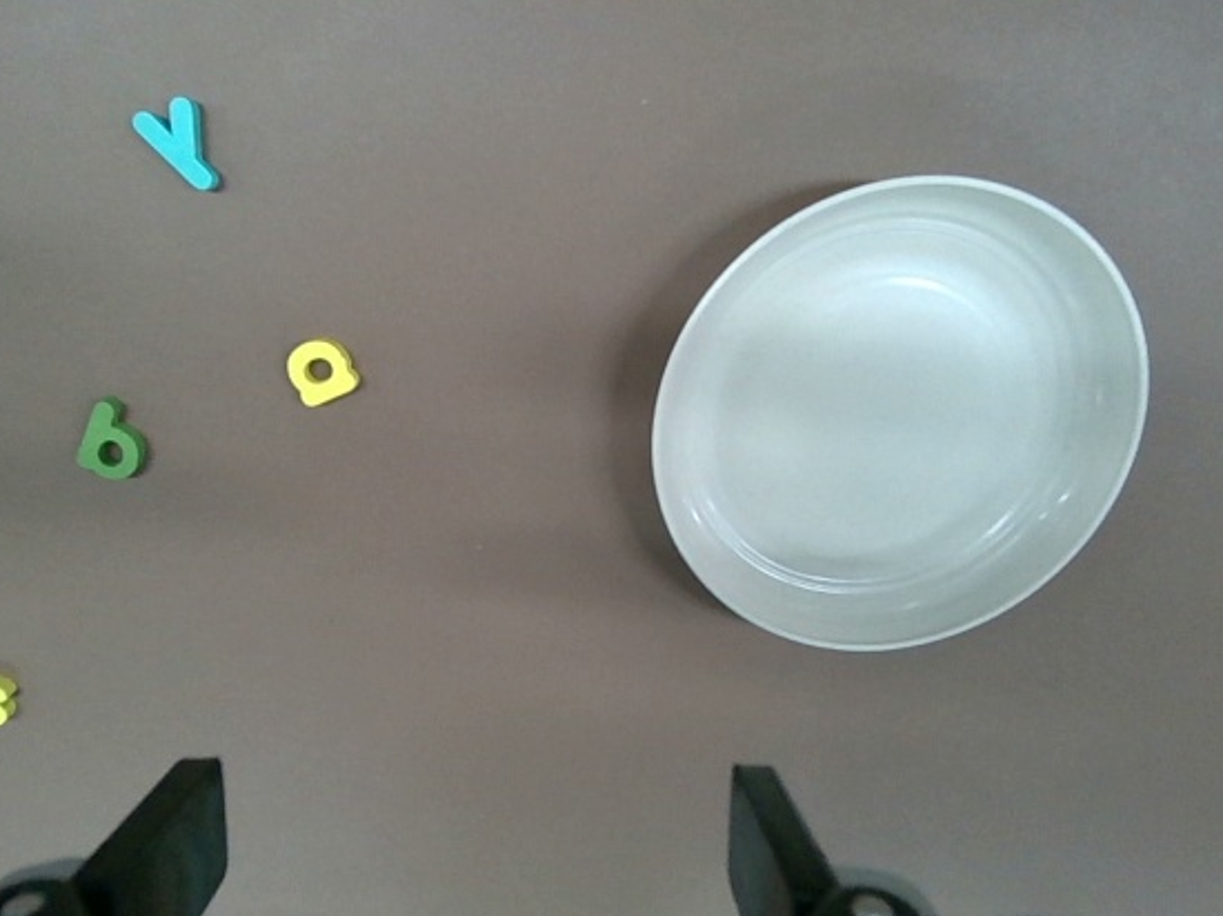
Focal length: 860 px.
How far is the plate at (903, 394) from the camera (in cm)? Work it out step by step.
Physical size ~ 19.8 cm
Opposite edges: (718, 595), (1085, 229)
Apparent size = sqrt((1085 - 718)**2 + (595 - 229)**2) = 518 px
Distance = focal length * physical size / apparent size = 860 * 19.8 / 518 = 32.9 cm
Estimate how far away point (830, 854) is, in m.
0.445
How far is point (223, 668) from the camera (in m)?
0.408
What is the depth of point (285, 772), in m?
0.428
